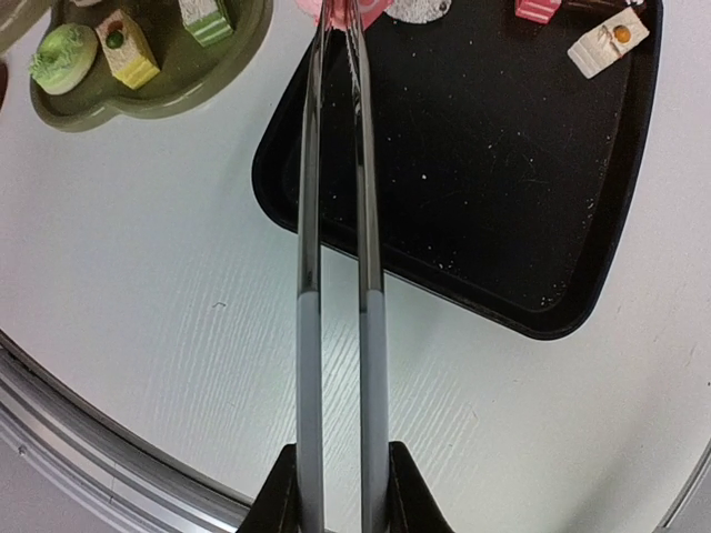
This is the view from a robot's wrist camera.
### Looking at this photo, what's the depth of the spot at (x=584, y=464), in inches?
9.5 inches.

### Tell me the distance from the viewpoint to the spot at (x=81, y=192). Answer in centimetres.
26.4 centimetres.

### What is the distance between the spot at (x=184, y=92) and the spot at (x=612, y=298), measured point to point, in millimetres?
346 millimetres.

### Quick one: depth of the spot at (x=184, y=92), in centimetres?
23.8 centimetres.

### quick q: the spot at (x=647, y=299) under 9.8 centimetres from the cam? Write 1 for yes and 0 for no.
0

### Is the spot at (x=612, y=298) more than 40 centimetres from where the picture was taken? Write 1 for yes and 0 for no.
0

